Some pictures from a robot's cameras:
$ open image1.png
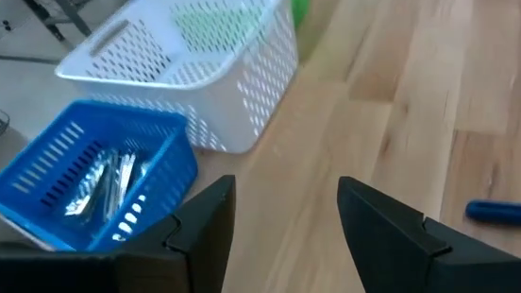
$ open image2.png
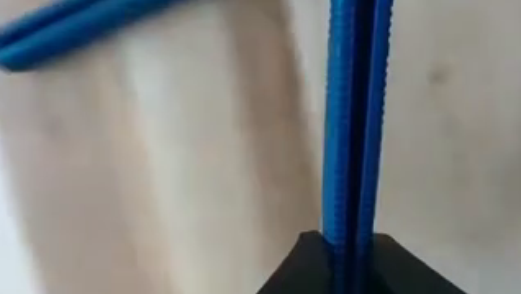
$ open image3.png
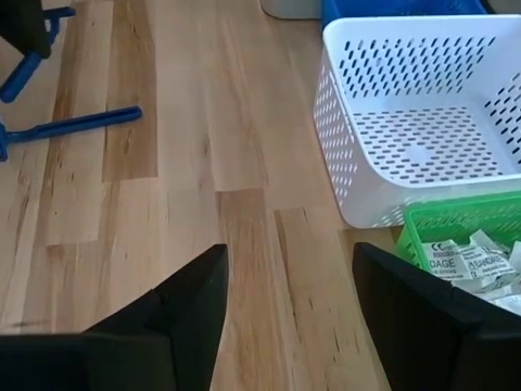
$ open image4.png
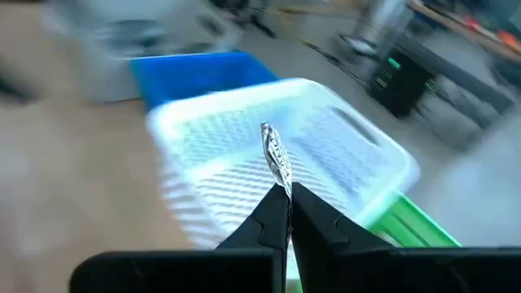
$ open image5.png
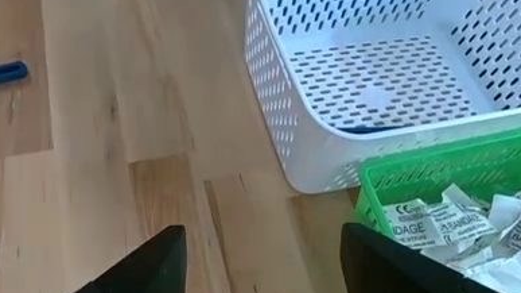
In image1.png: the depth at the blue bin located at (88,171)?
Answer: 29.8 cm
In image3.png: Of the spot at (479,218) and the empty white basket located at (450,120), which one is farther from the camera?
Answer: the empty white basket located at (450,120)
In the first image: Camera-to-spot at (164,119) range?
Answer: 23.6 cm
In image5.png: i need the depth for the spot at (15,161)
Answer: 26.0 cm
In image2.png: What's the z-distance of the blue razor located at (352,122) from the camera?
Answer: 8.6 cm
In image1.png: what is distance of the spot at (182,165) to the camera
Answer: 23.7 cm
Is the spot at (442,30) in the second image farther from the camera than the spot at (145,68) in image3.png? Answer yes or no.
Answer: no
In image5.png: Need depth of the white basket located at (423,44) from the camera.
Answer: 36.7 cm
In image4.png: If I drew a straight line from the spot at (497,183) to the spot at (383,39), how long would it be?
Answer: 192.3 cm
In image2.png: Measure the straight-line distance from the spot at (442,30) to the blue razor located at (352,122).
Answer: 4.1 cm
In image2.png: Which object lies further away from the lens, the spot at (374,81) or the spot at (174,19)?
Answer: the spot at (174,19)
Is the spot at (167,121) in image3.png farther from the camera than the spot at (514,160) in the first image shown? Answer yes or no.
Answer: yes
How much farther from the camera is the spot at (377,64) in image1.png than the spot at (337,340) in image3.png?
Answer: 4.3 cm
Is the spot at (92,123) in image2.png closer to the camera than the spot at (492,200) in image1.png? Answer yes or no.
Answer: yes
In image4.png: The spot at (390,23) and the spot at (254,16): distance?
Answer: 161.0 cm
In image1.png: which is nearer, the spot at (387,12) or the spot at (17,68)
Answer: the spot at (387,12)
